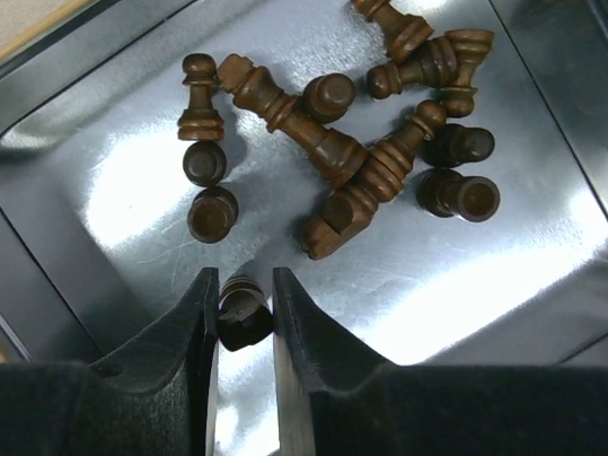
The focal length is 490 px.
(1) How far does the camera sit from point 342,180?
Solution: 15.8 centimetres.
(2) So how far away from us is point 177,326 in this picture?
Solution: 9.4 centimetres.
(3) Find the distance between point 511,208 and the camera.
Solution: 18.4 centimetres.
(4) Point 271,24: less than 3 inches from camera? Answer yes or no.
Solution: No.
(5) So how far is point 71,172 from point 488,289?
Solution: 15.6 centimetres.
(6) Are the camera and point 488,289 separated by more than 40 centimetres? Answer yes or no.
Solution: No.
